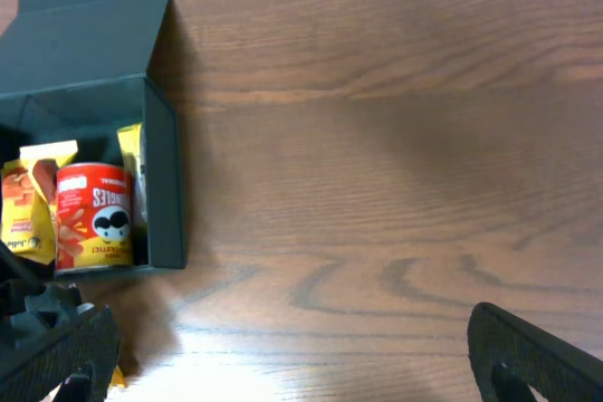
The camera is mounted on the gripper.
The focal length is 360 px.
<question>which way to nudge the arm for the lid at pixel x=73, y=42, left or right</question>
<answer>left</answer>
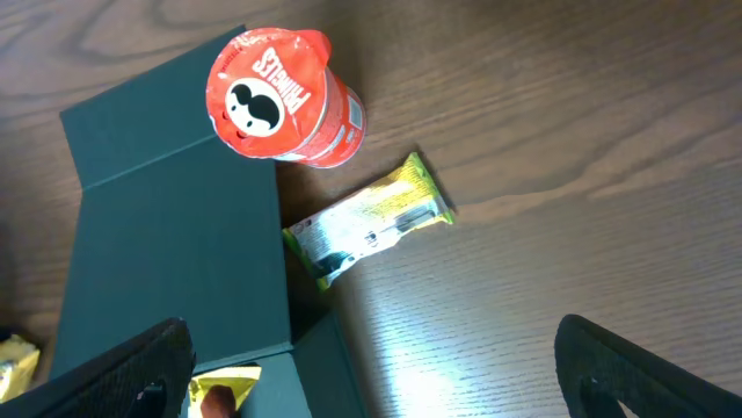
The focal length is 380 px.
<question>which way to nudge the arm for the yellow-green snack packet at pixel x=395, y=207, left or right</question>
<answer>right</answer>
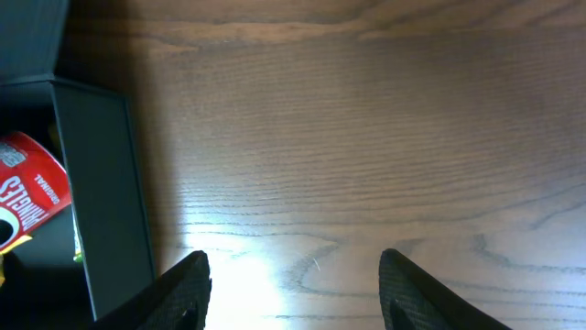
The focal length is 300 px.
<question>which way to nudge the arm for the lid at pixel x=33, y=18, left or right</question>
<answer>left</answer>
